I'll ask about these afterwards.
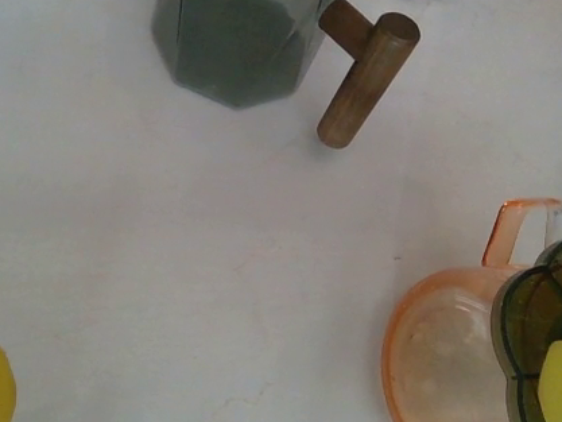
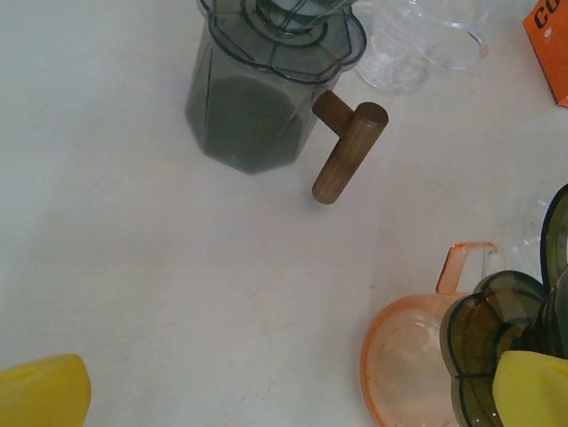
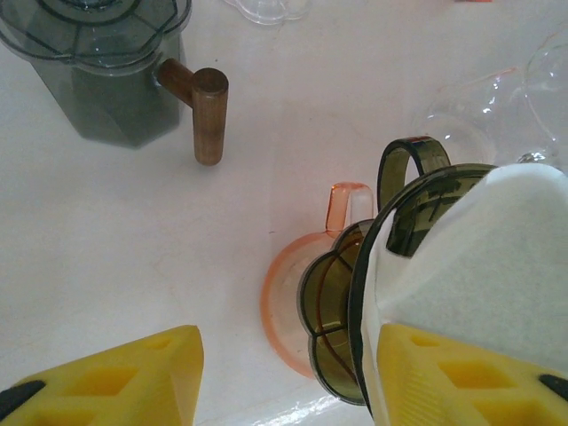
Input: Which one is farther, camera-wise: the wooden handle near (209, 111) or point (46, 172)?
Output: Point (46, 172).
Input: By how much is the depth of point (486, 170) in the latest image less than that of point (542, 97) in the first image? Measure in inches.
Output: 9.5 inches.
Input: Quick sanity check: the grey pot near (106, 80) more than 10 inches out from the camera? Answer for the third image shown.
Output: No.
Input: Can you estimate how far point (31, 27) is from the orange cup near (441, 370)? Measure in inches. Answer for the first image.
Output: 10.7 inches.
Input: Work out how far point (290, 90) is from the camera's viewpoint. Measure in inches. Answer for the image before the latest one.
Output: 8.6 inches.
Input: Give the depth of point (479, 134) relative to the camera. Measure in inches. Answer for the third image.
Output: 13.5 inches.
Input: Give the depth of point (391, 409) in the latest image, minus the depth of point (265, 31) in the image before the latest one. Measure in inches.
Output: -5.2 inches.
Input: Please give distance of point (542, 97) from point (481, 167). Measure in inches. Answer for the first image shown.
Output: 3.4 inches.
